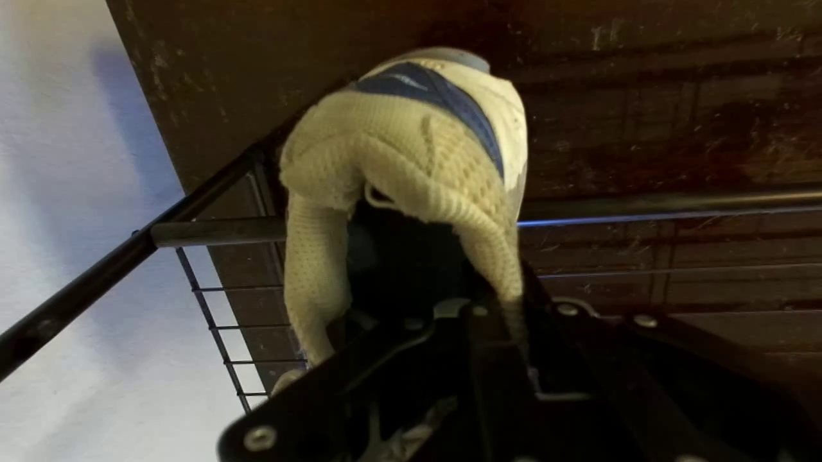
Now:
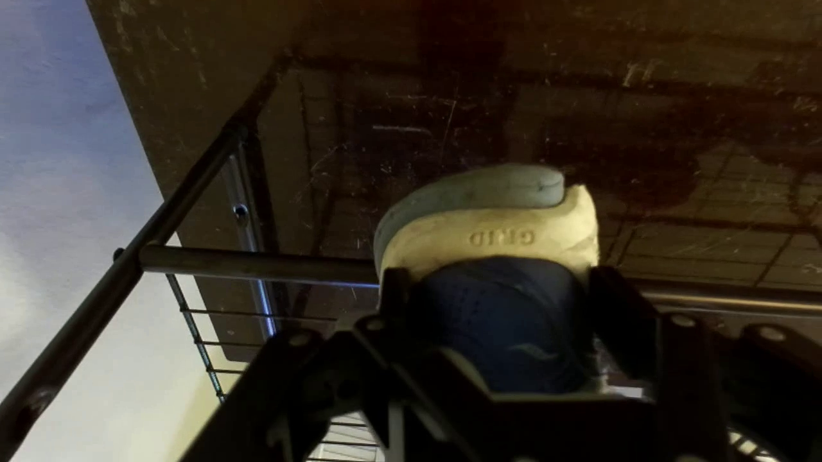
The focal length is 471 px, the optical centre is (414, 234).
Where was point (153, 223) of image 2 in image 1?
[168, 212]
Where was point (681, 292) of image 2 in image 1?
[667, 201]
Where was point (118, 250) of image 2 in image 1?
[136, 231]
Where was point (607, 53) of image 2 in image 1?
[569, 21]
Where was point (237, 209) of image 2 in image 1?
hidden
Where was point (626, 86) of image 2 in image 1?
[597, 50]
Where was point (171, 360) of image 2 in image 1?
hidden
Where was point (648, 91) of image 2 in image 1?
[620, 51]
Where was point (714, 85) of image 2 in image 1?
[684, 32]
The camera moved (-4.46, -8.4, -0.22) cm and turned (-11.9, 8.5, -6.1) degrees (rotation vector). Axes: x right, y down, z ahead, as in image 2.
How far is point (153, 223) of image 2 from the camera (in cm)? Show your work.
Same point in image 1: (168, 212)
Lens distortion: small
With the camera's turn undone = (168, 212) rotated by (11.9, -8.5, 6.1) degrees = (68, 70)
Disparity in y = 70 − 223 = -153 px
Pixels from centre = 70 − 234 = -164 px
Depth = (focal length × move down − pixels from centre × move ahead) ÷ disparity = (471 × (-8.4) − (-164) × (-0.22)) ÷ (-153) = (-3956.4 − 36.08) ÷ (-153) = -3992.48 ÷ (-153) = 26.1 cm
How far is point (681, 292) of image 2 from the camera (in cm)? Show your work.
Same point in image 1: (667, 201)
Lens distortion: small
With the camera's turn undone = (667, 201) rotated by (11.9, -8.5, 6.1) degrees = (596, 128)
Disparity in y = 128 − 292 = -164 px
Pixels from centre = 128 − 234 = -106 px
Depth = (focal length × move down − pixels from centre × move ahead) ÷ disparity = (471 × (-8.4) − (-106) × (-0.22)) ÷ (-164) = (-3956.4 − 23.32) ÷ (-164) = -3979.72 ÷ (-164) = 24.3 cm
